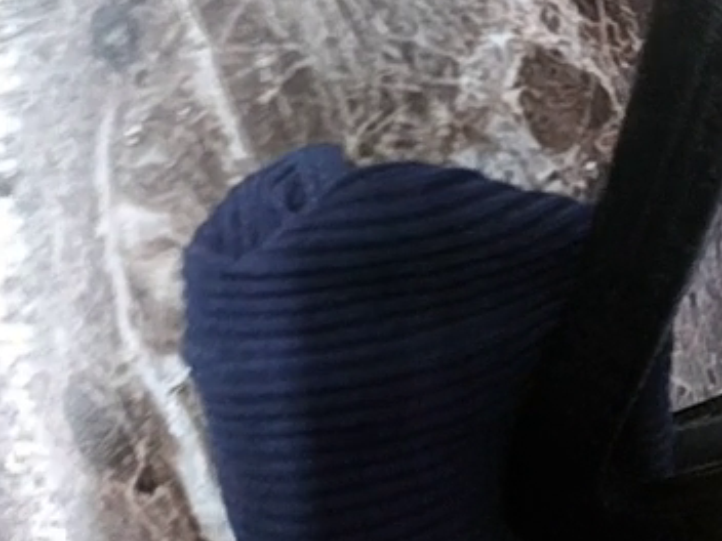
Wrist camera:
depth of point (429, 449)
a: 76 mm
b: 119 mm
a: 76 mm
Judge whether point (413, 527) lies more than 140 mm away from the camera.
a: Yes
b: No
b: No
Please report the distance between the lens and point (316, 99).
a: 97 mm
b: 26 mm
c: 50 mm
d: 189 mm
a: 97 mm
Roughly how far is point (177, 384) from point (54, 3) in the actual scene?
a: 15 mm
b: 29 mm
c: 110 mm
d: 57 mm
d: 57 mm
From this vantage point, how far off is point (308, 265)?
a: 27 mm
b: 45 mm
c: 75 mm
c: 75 mm
